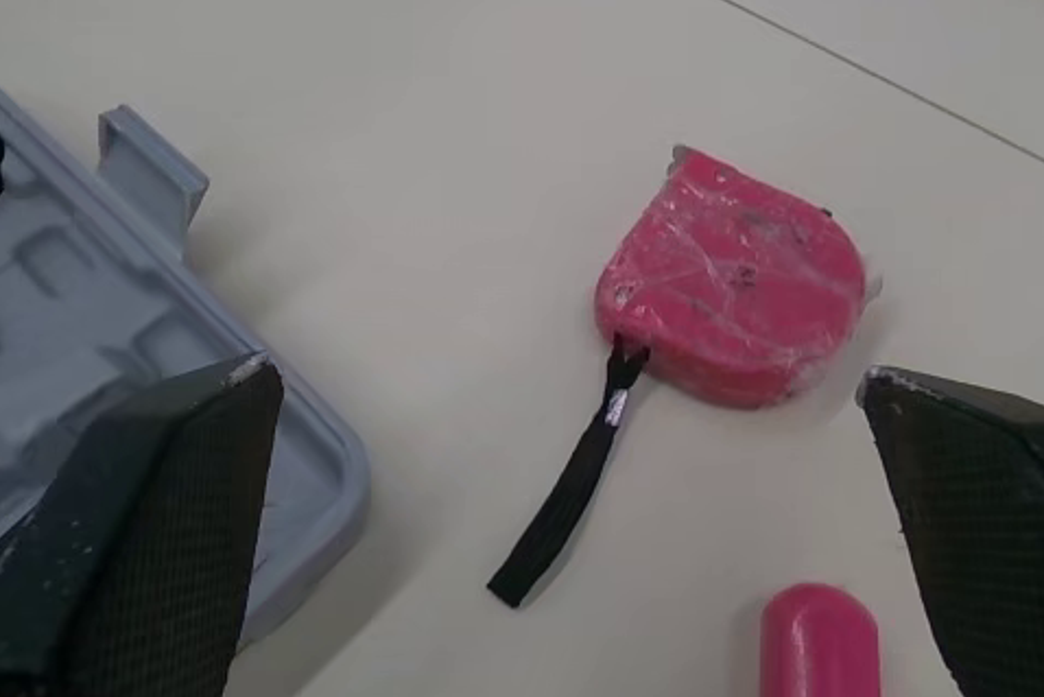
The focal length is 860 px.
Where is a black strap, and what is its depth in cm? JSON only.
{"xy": [542, 540], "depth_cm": 18.2}
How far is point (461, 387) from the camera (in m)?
0.204
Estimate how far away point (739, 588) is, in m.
0.176
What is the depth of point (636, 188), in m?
0.238
